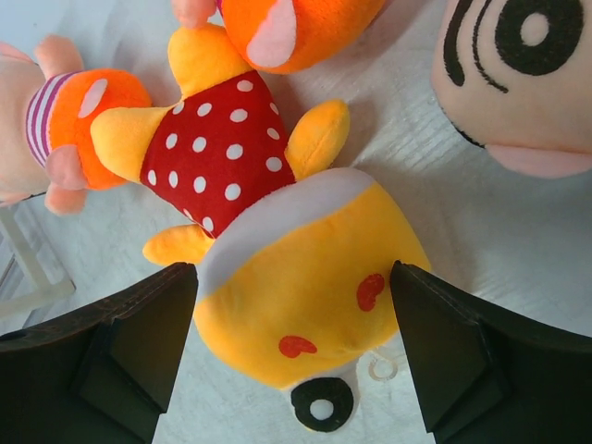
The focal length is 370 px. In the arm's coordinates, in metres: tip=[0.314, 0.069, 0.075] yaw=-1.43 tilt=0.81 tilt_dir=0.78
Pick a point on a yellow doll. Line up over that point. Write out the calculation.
Yellow doll: at (277, 231)
Where the gripper would land: (286, 266)
Offset right in the picture ≈ -0.002 m
Offset up in the picture ≈ 0.015 m
Picture right, in the arm's axes = (cos(yaw), sin(yaw)) = (cos(-1.43), sin(-1.43)) = (0.140, -0.990)
Picture up, in the arm's axes = (-sin(yaw), cos(yaw)) = (0.990, 0.140)
Move = offset right * picture right + offset up * picture up = -0.002 * (0.140, -0.990) + 0.015 * (0.990, 0.140) = (0.015, 0.004) m
Target = tip + move = (0.314, 0.069) + (0.015, 0.004) = (0.329, 0.073) m
Distance to move = sqrt(0.015^2 + 0.004^2) = 0.016 m
Already lined up (within 0.02 m)? 0.016 < 0.02, so yes
